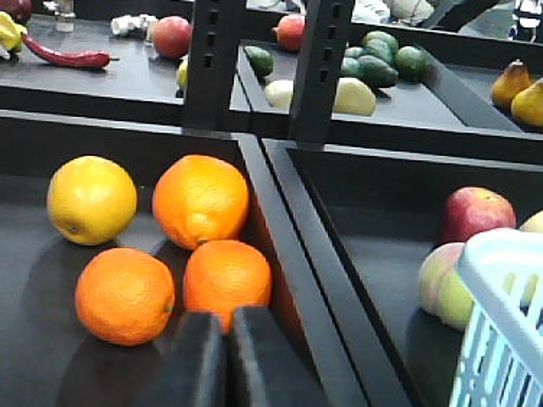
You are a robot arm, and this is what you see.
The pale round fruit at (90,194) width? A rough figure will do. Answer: 0.08 m
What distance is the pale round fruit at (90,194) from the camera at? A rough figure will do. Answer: 0.64 m
